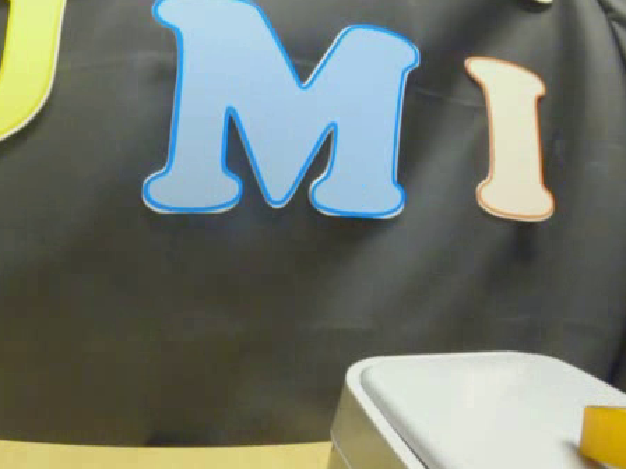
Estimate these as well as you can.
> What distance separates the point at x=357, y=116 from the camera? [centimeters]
Roughly 55.4 centimeters.
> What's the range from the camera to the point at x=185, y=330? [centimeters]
That's 51.3 centimeters.
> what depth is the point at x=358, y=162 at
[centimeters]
Close to 55.8 centimeters.
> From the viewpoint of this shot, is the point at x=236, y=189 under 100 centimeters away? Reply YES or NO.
YES
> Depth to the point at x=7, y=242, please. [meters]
0.428 meters, roughly.
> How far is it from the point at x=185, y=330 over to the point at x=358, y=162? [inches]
My estimate is 12.6 inches.
